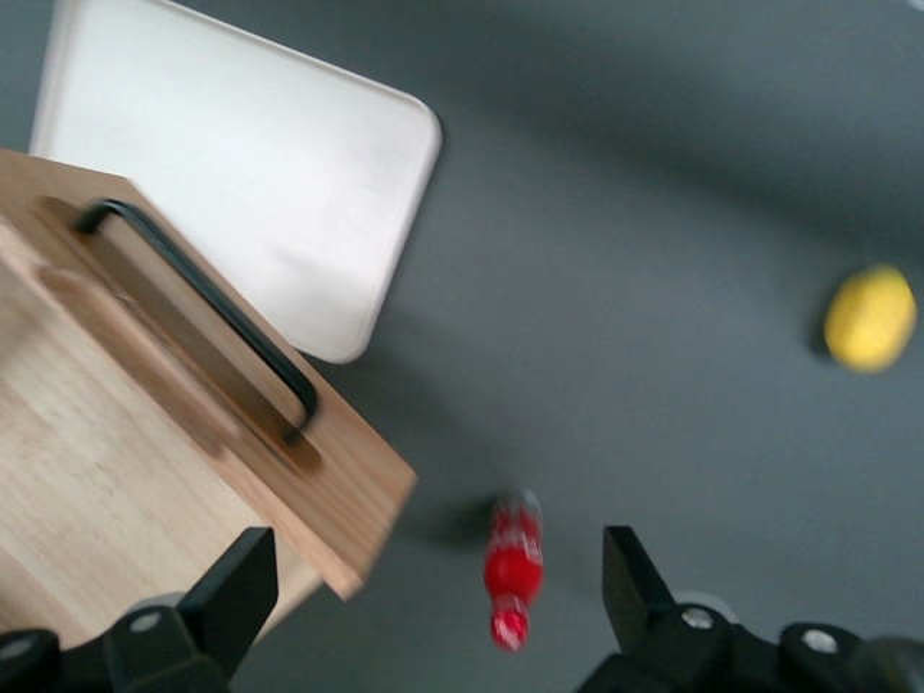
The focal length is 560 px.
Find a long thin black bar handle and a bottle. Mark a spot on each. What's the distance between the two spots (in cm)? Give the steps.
Long thin black bar handle: at (88, 223), depth ≈ 25.7 cm
Bottle: at (514, 547), depth ≈ 47.3 cm
Offset across the image ≈ 31.5 cm
Depth offset = 47.3 - 25.7 = 21.6 cm
Total distance = √(offset across the image² + depth offset²) = √(31.5² + 21.6²) = 38.2 cm
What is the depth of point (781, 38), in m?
0.478
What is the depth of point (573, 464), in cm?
57.5
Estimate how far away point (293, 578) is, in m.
0.266
